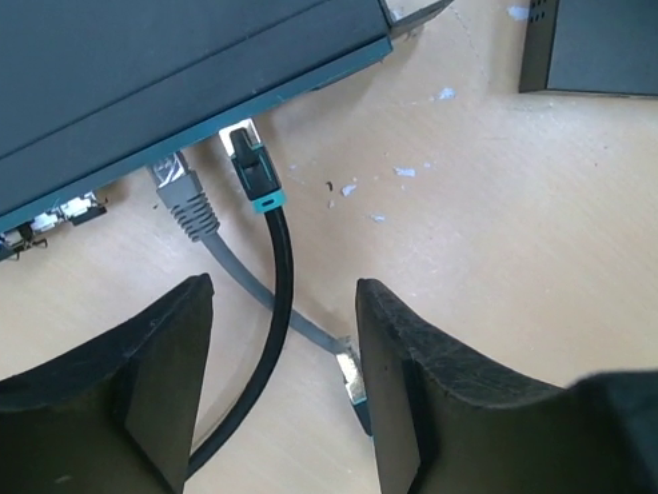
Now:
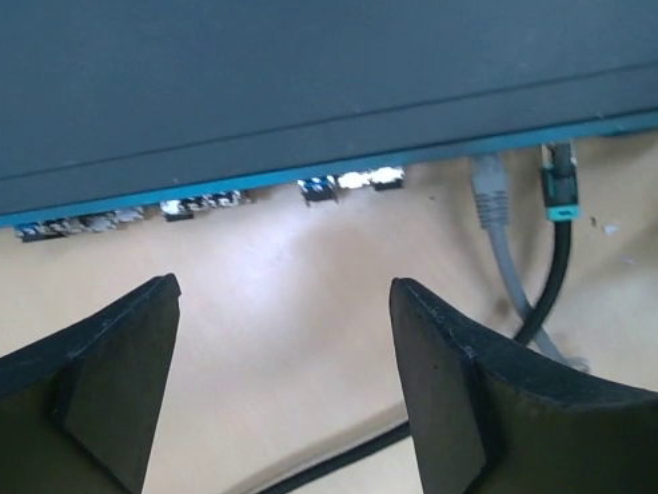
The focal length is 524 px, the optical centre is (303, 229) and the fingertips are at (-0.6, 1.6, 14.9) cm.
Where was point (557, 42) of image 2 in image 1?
[180, 15]
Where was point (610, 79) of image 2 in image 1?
[252, 45]
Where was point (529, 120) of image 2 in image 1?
[181, 117]
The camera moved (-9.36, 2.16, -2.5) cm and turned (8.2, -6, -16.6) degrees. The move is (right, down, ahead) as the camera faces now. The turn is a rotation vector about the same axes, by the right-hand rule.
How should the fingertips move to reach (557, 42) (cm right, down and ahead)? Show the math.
In image 1: (180, 15)
Lens distortion: small
Without the rotation = (180, 15) rotated by (-8.2, 6, 16.6) degrees = (292, 83)
Shift in x = 292 - 557 = -265 px
Pixels from centre = 292 - 303 = -11 px
Depth = (focal length * move right - pixels from centre * move ahead) / shift = (524 * (-9.36) - (-11) * (-2.5)) / (-265) = (-4904.64 - 27.5) / (-265) = -4932.14 / (-265) = 18.6 cm
Right of the camera = (x - centre x) * depth / focal length = (557 - 303) * 18.6 / 524 = 9.0 cm
Down from the camera = (y - centre y) * depth / focal length = (42 - 229) * 18.6 / 524 = -6.6 cm
Offset = (right, down, depth) - fingertips = (9.0, -6.6, 18.6) - (-0.6, 1.6, 14.9) = (9.6, -8.2, 3.7) cm
Between the fingers? no
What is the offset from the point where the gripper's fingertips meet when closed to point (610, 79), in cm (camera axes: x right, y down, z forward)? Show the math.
In image 1: (252, 45)
Lens distortion: small
Without the rotation = (252, 45) rotated by (-8.2, 6, 16.6) degrees = (349, 126)
Shift in x = 349 - 610 = -261 px
Pixels from centre = 349 - 303 = 46 px
Depth = (focal length * move right - pixels from centre * move ahead) / shift = (524 * (-9.36) - 46 * (-2.5)) / (-261) = (-4904.64 - (-115)) / (-261) = -4789.64 / (-261) = 18.4 cm
Right of the camera = (x - centre x) * depth / focal length = (610 - 303) * 18.4 / 524 = 10.8 cm
Down from the camera = (y - centre y) * depth / focal length = (79 - 229) * 18.4 / 524 = -5.3 cm
Offset = (right, down, depth) - fingertips = (10.8, -5.3, 18.4) - (-0.6, 1.6, 14.9) = (11.4, -6.9, 3.5) cm
Between the fingers? no
